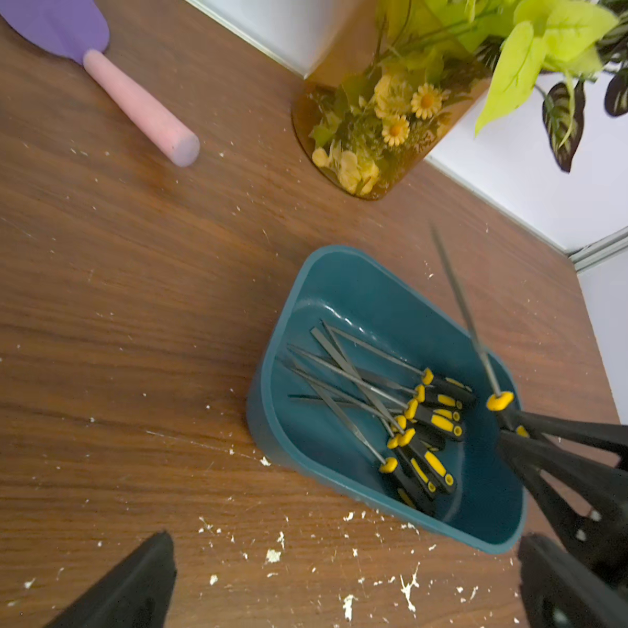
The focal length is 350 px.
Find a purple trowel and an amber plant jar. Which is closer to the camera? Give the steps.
Purple trowel: pixel (64, 27), depth ≈ 26.8 cm
Amber plant jar: pixel (399, 79), depth ≈ 30.3 cm
Depths: 26.8 < 30.3
Closer to the camera: purple trowel
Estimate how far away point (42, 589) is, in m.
0.17
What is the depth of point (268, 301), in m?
0.30
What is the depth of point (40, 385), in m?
0.20
